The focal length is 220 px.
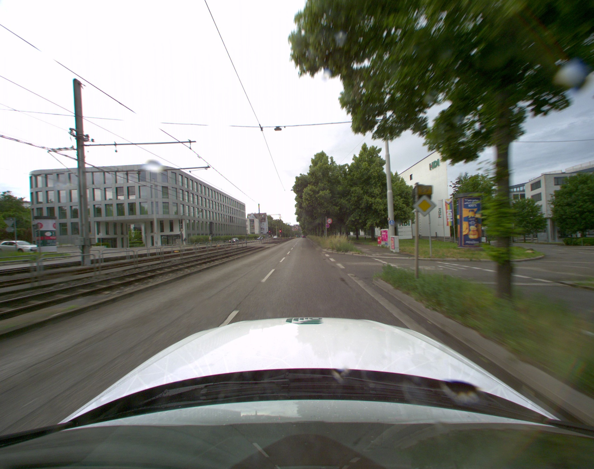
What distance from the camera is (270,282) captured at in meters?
7.53

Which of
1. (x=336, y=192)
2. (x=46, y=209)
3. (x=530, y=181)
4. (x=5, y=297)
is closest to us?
(x=5, y=297)

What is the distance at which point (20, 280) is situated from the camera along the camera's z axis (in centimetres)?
946

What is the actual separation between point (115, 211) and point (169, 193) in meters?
11.3

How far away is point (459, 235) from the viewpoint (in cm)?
1585

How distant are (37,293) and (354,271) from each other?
1051cm

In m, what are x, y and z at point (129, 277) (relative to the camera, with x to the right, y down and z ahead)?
(-7.79, 1.99, 10.09)

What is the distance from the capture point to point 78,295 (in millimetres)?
6421

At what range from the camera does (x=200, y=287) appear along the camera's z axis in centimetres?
689

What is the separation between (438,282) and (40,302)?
10.8 metres

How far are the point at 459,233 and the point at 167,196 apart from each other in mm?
53762

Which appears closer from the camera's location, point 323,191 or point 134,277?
point 134,277

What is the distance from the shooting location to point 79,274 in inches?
384

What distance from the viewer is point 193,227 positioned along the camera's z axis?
58.9 metres

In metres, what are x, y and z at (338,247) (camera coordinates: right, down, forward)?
(3.24, 1.26, 19.40)

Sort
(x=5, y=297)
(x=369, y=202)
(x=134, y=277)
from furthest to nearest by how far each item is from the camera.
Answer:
(x=369, y=202) > (x=134, y=277) > (x=5, y=297)

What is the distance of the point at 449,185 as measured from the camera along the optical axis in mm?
44453

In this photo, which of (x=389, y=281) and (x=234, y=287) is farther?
(x=234, y=287)

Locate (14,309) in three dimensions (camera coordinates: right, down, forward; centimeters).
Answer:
(-754, 199, 586)

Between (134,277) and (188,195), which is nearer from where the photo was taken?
(134,277)

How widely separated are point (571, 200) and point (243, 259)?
46413mm

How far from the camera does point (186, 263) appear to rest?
14778mm

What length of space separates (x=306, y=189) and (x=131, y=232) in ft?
232
